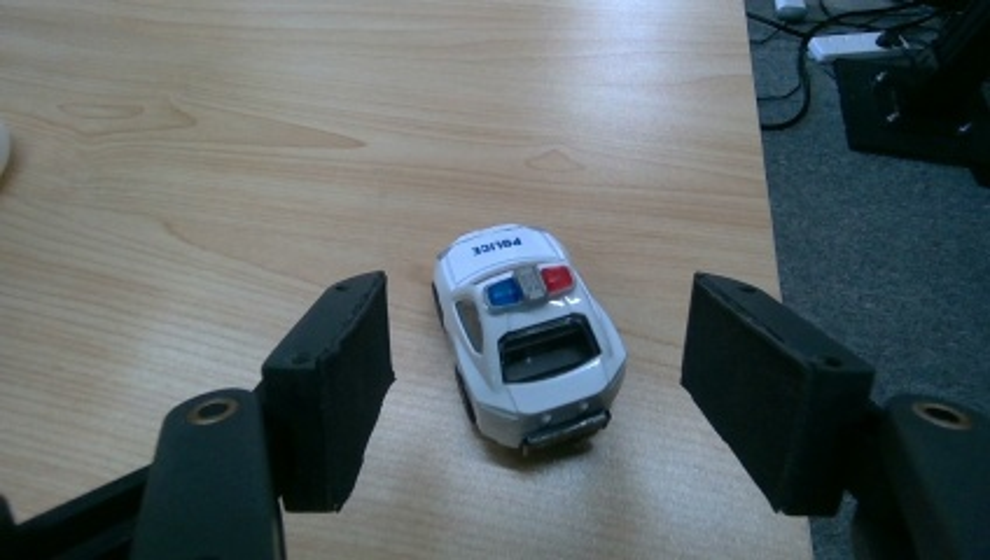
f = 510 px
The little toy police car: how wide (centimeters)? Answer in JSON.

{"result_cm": 3.8}

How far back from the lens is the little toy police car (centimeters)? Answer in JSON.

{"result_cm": 11.7}

